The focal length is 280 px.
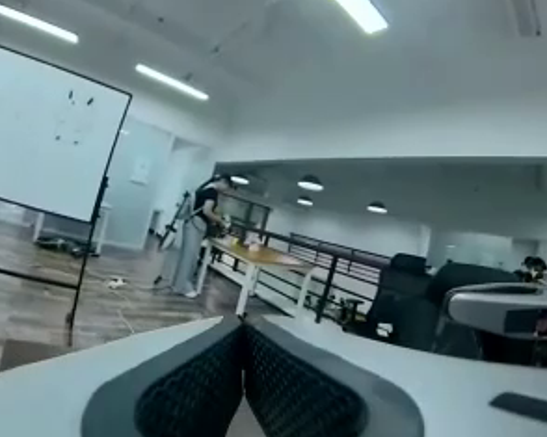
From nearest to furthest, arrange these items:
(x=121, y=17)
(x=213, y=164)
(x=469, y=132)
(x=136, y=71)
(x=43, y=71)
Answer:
(x=43, y=71), (x=469, y=132), (x=121, y=17), (x=136, y=71), (x=213, y=164)

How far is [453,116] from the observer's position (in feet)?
8.127

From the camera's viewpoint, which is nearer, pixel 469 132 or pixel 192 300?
pixel 469 132

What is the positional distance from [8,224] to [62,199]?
3.221 metres

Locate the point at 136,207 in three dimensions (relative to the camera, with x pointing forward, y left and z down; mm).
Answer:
(4688, 2443, -157)

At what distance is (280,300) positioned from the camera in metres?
3.966

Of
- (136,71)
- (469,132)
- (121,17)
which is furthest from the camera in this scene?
(136,71)

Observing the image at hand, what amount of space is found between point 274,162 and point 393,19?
2.603m

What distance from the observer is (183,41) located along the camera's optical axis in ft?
12.477

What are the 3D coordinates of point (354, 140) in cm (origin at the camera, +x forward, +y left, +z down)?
(327.9, -98.7, -91.7)

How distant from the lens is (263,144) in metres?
4.507

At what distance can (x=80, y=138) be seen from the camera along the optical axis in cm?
143.9

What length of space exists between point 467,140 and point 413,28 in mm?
1491

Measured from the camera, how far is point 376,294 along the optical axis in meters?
2.609

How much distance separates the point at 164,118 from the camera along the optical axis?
15.575ft

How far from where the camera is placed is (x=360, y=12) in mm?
1788

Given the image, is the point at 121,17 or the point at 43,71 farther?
the point at 121,17

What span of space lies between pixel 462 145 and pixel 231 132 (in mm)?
4034

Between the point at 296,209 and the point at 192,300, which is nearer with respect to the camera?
the point at 192,300

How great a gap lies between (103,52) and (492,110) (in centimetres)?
553.5

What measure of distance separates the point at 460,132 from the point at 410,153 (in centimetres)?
53.5

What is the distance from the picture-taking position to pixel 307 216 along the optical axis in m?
5.782

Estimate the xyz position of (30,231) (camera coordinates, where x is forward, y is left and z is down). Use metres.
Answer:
(3.343, 3.605, 0.317)
